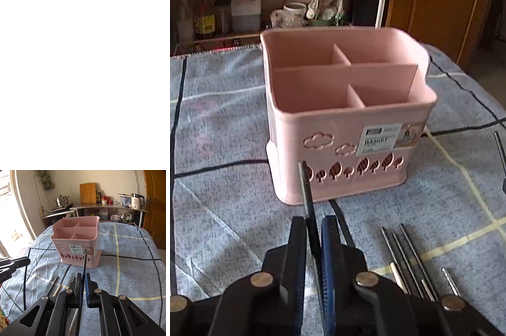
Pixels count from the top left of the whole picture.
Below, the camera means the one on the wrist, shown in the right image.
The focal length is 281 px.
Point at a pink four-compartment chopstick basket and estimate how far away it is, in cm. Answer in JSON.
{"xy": [343, 131], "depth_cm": 22.3}
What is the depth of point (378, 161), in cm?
26.7
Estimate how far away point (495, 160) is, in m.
0.329
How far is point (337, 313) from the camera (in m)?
0.067
